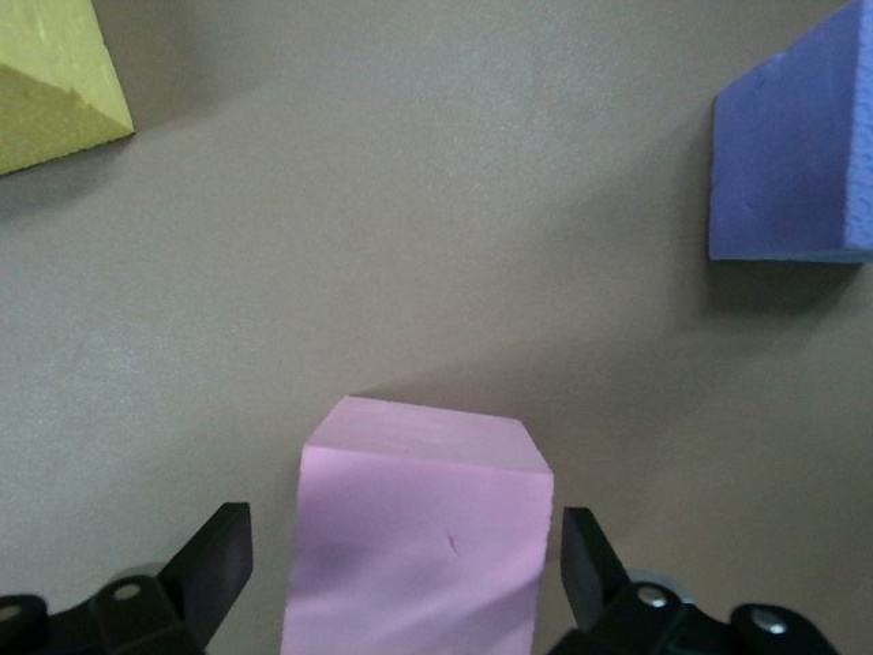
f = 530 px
- From the tips of the fingers, how far is it to the pink block at 419,541 in metres? Round it.
- 0.04 m
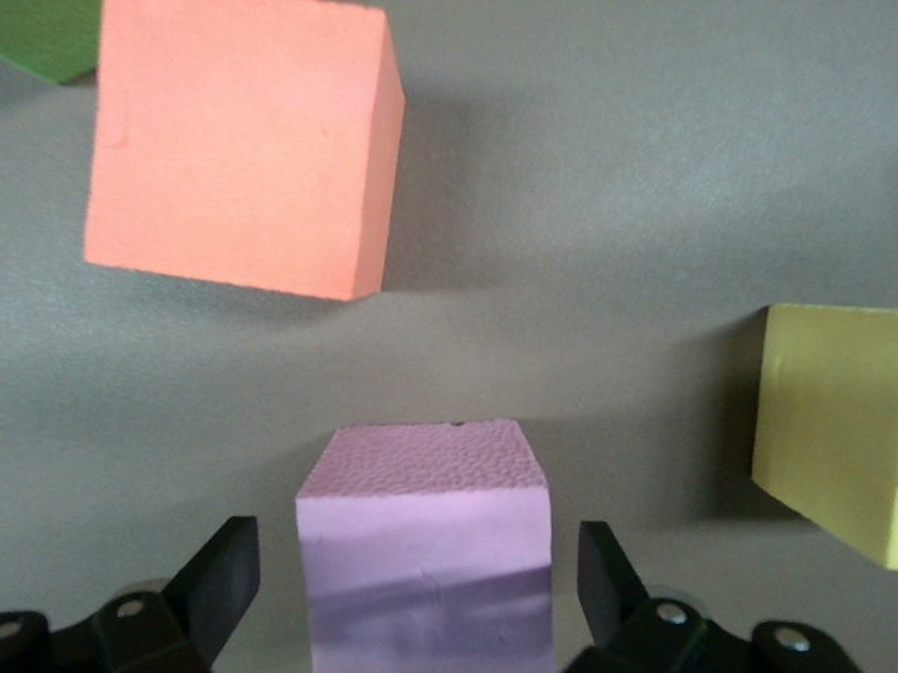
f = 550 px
- From the tips of the fingers, how far is it to the pink block at 425,541 in metres? Round it.
- 0.04 m
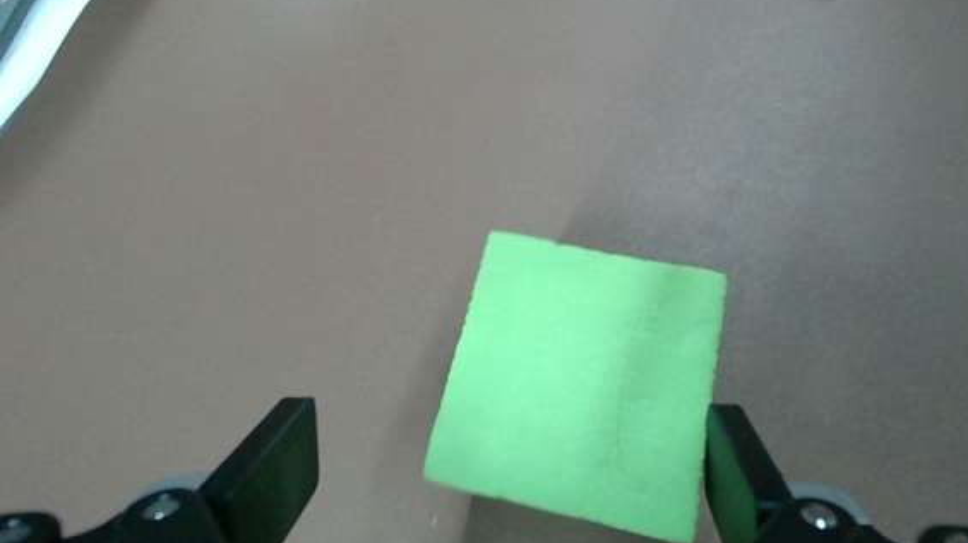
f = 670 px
- From the tips of the fingers, how far is it to the green block at 583,394 in metres? Round it.
- 0.03 m
